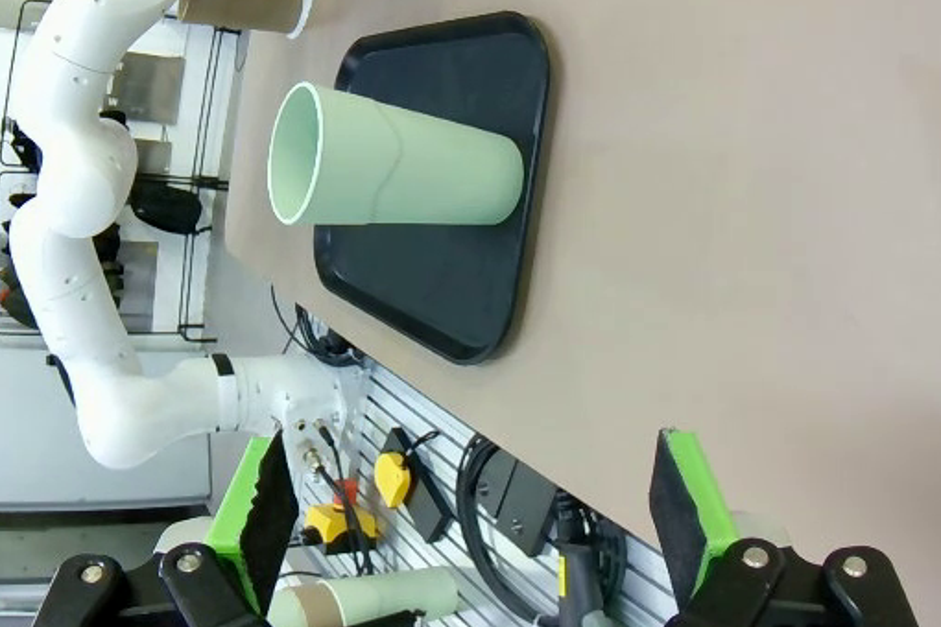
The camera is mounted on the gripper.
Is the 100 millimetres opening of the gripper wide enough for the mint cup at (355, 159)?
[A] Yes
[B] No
A
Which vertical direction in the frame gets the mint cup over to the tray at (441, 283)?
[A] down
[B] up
A
